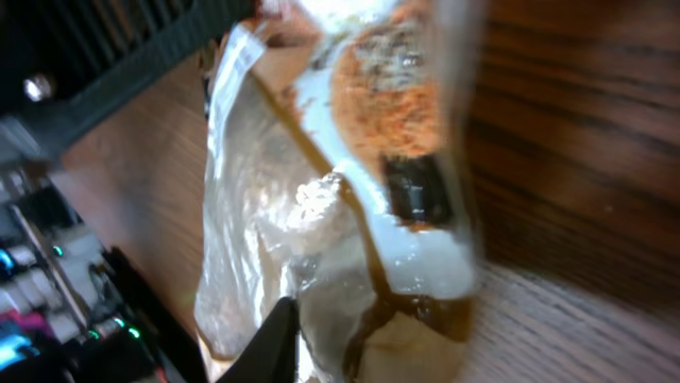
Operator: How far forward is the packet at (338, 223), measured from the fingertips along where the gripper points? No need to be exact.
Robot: 2 cm
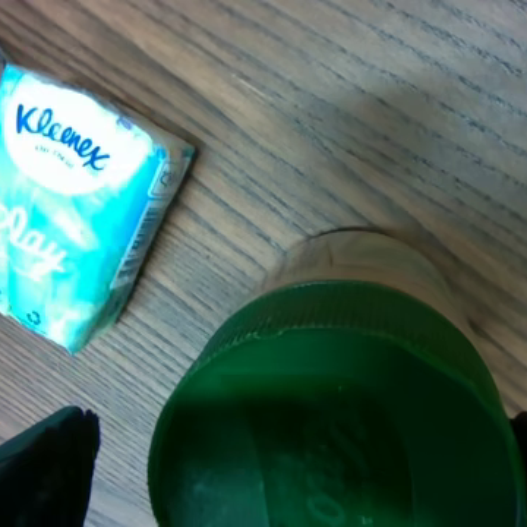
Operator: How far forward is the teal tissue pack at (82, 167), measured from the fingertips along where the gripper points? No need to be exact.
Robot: 6 cm
